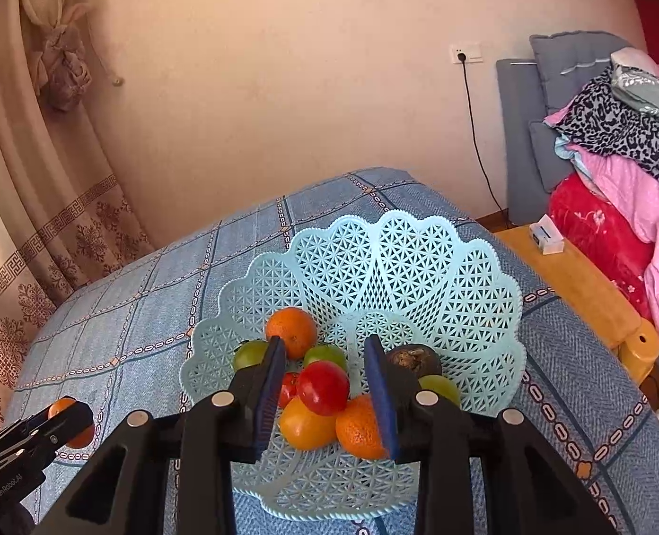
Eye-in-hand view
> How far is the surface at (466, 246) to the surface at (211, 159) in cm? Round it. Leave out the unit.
108
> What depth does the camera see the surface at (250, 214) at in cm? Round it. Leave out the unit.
50
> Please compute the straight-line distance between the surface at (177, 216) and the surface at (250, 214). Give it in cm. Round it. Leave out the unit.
80
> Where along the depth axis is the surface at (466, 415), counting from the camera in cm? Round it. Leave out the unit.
7
